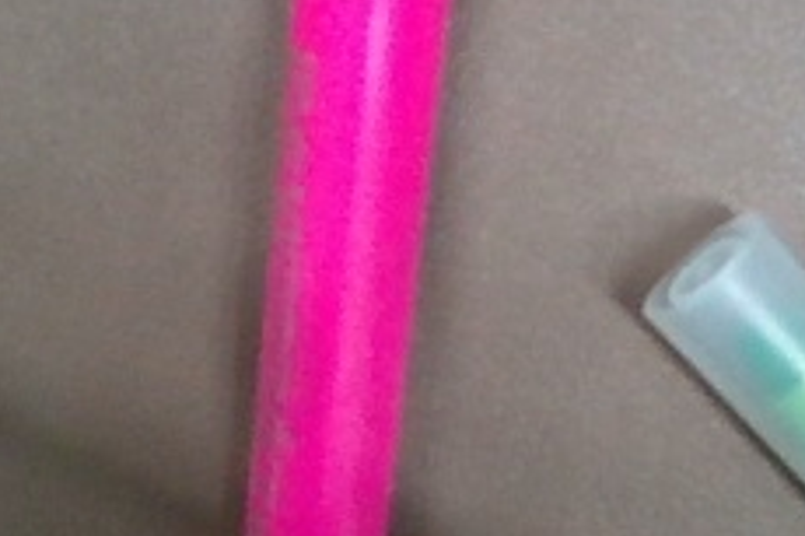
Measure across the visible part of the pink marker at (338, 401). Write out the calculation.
True size ~ 1.5 cm
Edges: (256, 394), (399, 407)
Size in the image = sqrt((399 - 256)**2 + (407 - 394)**2) = 144 px
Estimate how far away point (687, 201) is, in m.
0.141
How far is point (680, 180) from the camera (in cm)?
14.1
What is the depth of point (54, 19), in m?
0.140
